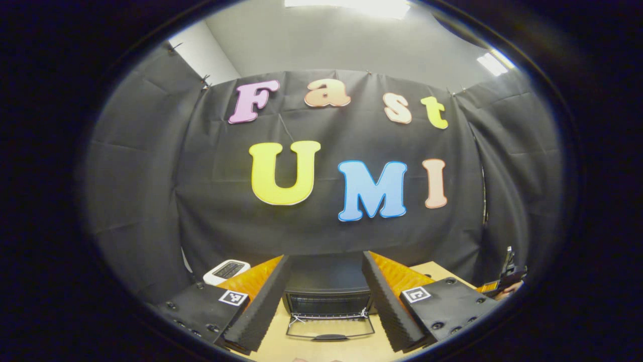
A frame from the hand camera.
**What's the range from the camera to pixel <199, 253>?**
Roughly 68.9 cm.

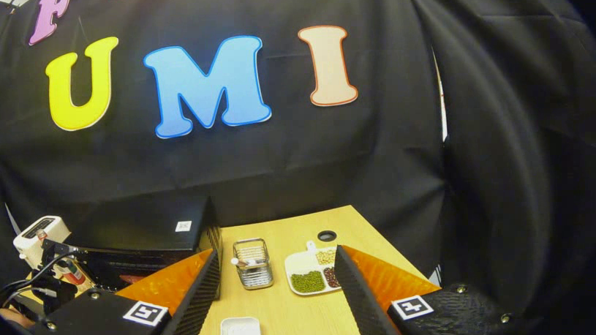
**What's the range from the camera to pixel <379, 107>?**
Roughly 73.4 cm.

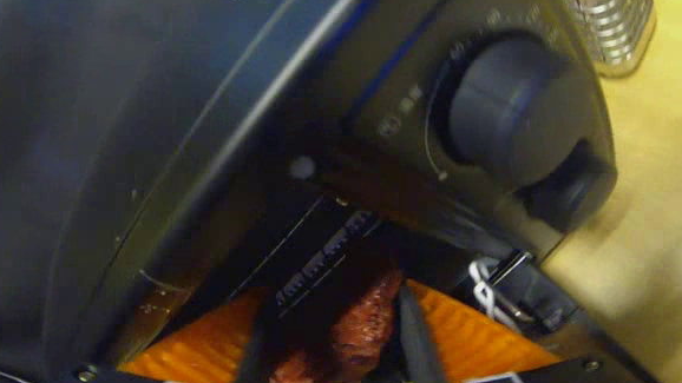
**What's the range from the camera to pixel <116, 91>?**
Roughly 34.2 cm.

